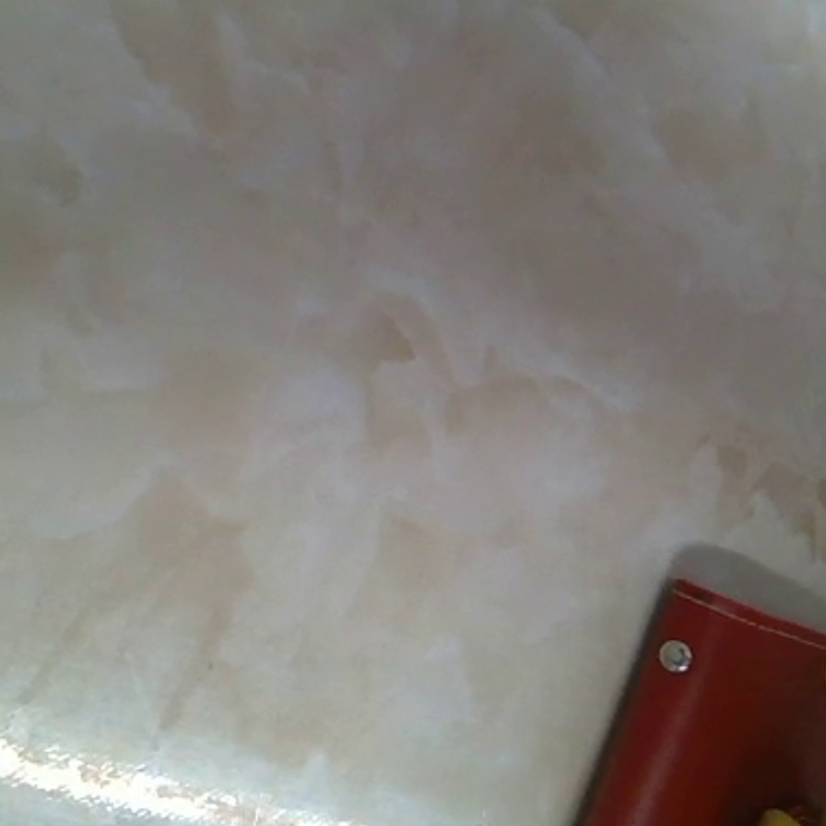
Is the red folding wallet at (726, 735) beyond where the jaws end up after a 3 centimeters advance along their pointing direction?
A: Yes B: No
A
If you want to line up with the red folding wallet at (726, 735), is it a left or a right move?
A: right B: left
A
